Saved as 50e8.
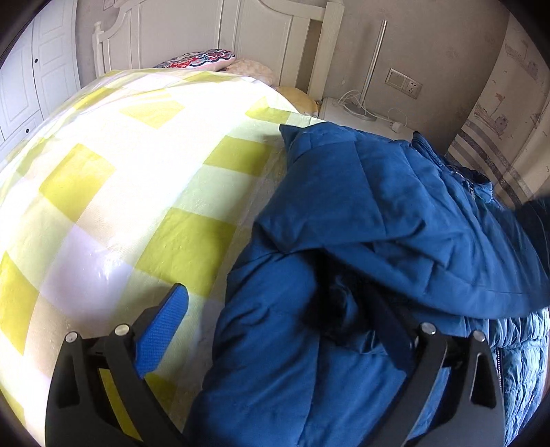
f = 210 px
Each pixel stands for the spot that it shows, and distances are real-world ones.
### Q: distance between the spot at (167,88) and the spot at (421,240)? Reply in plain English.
Measured in 3D, the distance from the spot at (167,88) to the spot at (421,240) is 10.7 inches.

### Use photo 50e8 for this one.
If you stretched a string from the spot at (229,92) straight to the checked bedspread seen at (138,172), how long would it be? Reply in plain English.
The vector from the spot at (229,92) to the checked bedspread seen at (138,172) has a length of 6.5 inches.

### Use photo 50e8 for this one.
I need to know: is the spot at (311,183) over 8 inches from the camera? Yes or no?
No

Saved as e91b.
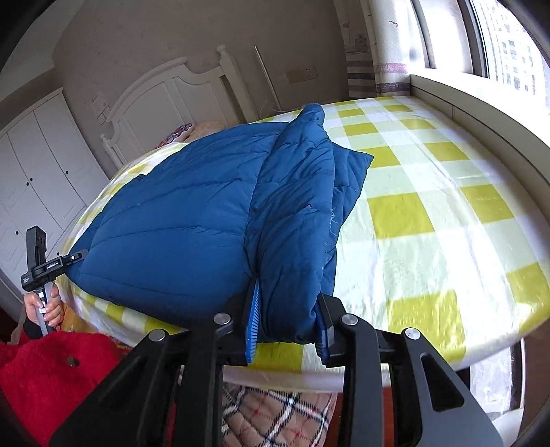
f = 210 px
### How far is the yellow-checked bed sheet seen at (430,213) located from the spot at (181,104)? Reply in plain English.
The direct distance between the yellow-checked bed sheet seen at (430,213) and the spot at (181,104) works out to 59.7 inches.

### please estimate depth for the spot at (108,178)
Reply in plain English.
The distance between the lens and the spot at (108,178) is 70.2 inches.

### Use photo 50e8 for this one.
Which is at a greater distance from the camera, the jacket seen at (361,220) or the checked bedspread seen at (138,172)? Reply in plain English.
Of the jacket seen at (361,220) and the checked bedspread seen at (138,172), the one with the larger depth is the checked bedspread.

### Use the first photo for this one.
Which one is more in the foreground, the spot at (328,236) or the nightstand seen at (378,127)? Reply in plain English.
Of the spot at (328,236) and the nightstand seen at (378,127), nearest the camera position is the spot at (328,236).

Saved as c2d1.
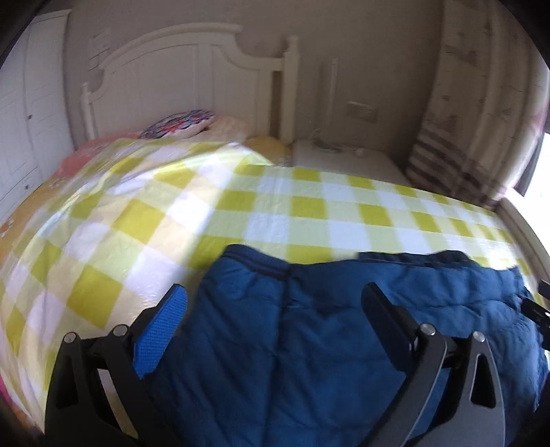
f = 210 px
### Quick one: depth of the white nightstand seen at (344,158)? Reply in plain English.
In camera coordinates, the white nightstand seen at (344,158) has a depth of 34.3 inches.

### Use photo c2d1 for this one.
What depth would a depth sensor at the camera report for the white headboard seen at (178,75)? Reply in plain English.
The white headboard seen at (178,75) has a depth from the camera of 31.8 inches.

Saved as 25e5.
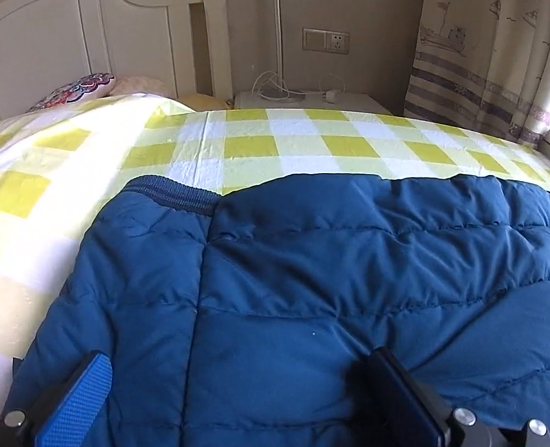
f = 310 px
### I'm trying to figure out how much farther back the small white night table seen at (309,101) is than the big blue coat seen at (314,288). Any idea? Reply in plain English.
The depth of the small white night table seen at (309,101) exceeds that of the big blue coat seen at (314,288) by 32.4 inches.

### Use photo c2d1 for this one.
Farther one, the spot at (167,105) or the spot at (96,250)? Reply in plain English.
Between the spot at (167,105) and the spot at (96,250), the greater distance from the camera belongs to the spot at (167,105).

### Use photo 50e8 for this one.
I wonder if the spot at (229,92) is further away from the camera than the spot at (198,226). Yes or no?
Yes

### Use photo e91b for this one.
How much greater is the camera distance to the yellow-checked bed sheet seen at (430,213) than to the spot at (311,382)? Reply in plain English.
Relative to the camera, the yellow-checked bed sheet seen at (430,213) is deeper than the spot at (311,382) by 2.0 inches.

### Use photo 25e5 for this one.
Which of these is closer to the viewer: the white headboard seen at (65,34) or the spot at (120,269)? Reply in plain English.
Out of the white headboard seen at (65,34) and the spot at (120,269), closest to the camera is the spot at (120,269).

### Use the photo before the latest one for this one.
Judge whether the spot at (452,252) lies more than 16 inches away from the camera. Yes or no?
No

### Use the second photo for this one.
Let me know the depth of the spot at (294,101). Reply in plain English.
The spot at (294,101) is at a depth of 43.2 inches.

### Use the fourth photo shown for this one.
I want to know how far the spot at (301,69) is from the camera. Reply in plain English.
The spot at (301,69) appears at a camera distance of 40.4 inches.

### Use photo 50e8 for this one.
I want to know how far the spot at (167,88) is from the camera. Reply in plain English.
From where the picture was taken, the spot at (167,88) is about 7.1 inches away.

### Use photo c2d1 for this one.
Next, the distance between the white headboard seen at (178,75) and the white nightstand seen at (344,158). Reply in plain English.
Measured point to point, the white headboard seen at (178,75) and the white nightstand seen at (344,158) are 36.6 inches apart.

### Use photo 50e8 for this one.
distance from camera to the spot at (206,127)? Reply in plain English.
The picture puts the spot at (206,127) at a depth of 8.0 inches.

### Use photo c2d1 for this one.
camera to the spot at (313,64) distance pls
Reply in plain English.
Seen from the camera, the spot at (313,64) lies at a depth of 30.5 inches.

